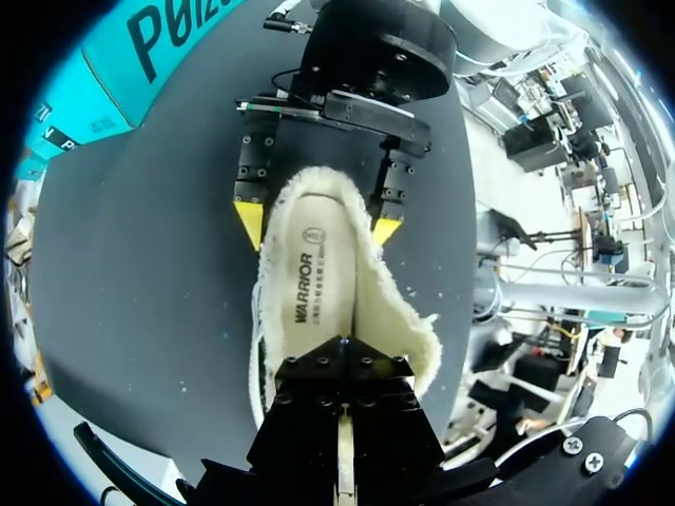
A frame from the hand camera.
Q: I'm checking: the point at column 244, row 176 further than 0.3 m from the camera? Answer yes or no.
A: no
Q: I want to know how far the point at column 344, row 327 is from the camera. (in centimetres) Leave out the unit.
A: 16.4
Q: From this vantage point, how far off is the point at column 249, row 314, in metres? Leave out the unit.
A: 0.168
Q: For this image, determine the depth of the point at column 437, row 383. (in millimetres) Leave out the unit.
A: 232
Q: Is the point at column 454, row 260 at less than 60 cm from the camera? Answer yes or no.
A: yes
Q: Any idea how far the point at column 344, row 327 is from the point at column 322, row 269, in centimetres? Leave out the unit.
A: 4.7
